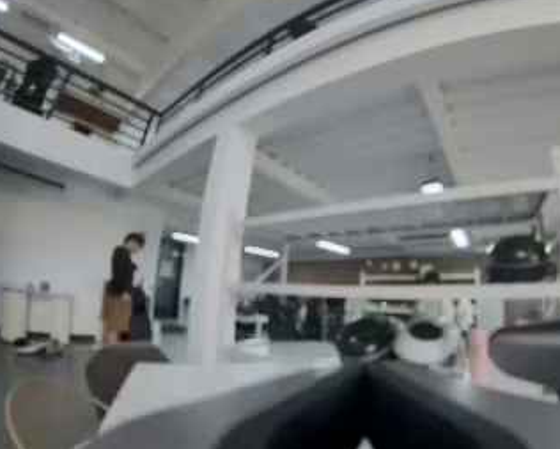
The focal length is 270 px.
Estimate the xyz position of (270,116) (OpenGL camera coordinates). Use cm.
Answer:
(-9.3, 78.2, -190.7)

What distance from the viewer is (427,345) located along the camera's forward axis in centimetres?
99.0

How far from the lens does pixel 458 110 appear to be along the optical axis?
173.6 centimetres

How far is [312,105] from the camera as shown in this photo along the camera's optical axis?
1.71 m

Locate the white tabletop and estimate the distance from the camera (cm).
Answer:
(172, 393), 83.8 cm

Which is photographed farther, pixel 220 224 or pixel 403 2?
pixel 220 224

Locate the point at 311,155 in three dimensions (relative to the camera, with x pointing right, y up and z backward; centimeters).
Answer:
(32.0, 76.2, -288.5)

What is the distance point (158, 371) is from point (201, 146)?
6.438 ft

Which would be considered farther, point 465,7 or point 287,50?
point 287,50

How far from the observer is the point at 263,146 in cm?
283.1

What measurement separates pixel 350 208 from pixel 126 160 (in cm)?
352.4

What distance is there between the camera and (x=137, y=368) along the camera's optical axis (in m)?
1.05

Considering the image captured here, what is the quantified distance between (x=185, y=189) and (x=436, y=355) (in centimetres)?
415.8

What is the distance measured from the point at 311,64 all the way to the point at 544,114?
6.420 feet

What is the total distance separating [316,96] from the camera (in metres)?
1.62

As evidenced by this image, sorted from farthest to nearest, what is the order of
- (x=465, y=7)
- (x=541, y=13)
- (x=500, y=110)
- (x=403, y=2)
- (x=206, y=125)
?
(x=206, y=125)
(x=500, y=110)
(x=403, y=2)
(x=465, y=7)
(x=541, y=13)

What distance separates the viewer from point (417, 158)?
255.0cm

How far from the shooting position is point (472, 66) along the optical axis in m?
1.08
